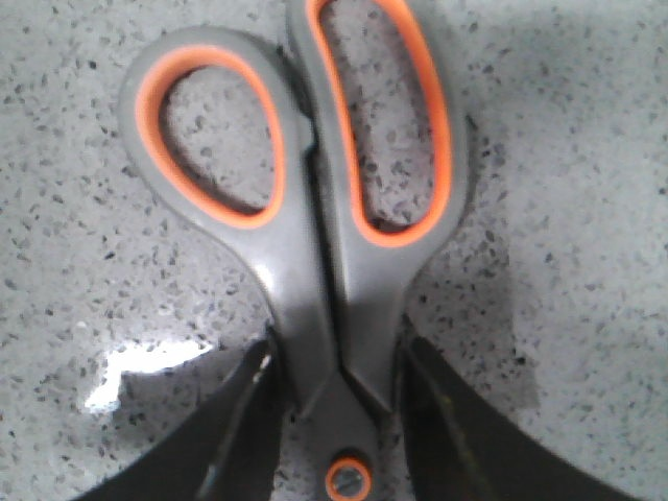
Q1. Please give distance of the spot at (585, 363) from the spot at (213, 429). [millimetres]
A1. about 97 mm

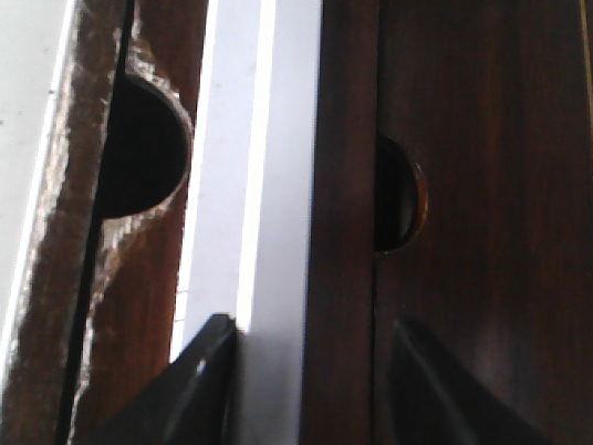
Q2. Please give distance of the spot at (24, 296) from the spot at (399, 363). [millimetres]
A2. about 92 mm

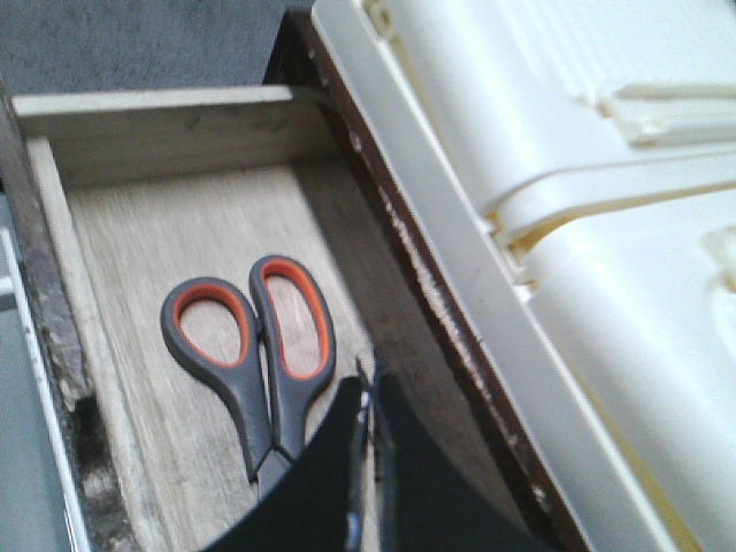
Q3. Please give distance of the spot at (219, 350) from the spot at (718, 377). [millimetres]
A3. about 191 mm

